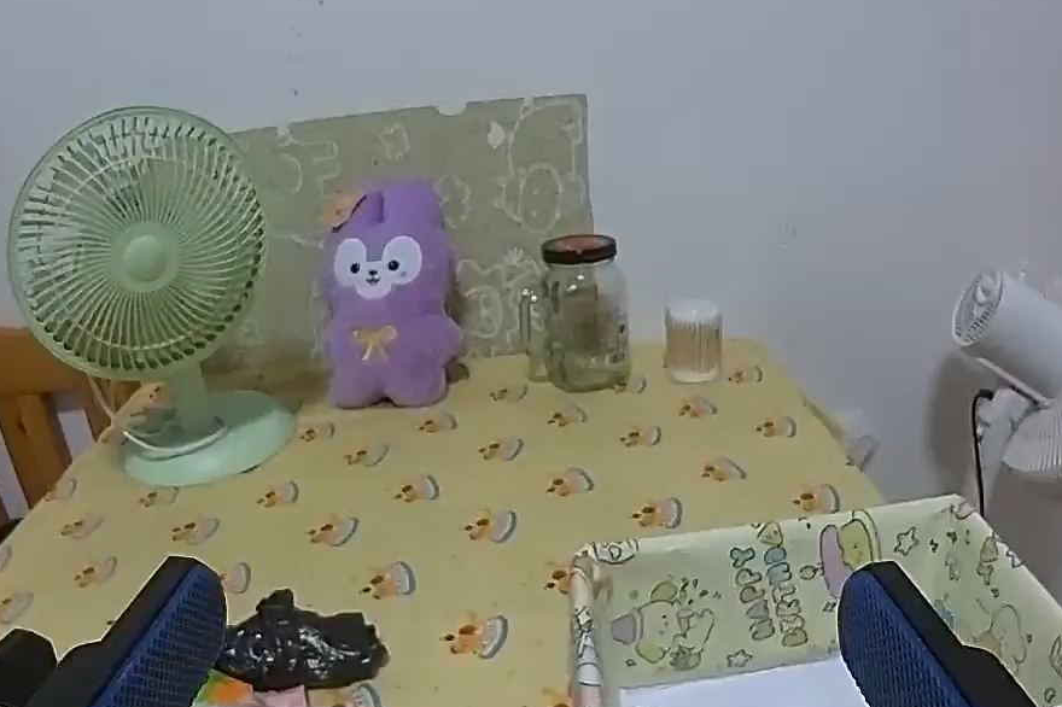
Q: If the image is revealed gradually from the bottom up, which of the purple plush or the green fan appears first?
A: the purple plush
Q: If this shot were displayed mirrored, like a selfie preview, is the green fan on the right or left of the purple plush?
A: right
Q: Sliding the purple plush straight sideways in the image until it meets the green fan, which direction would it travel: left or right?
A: left
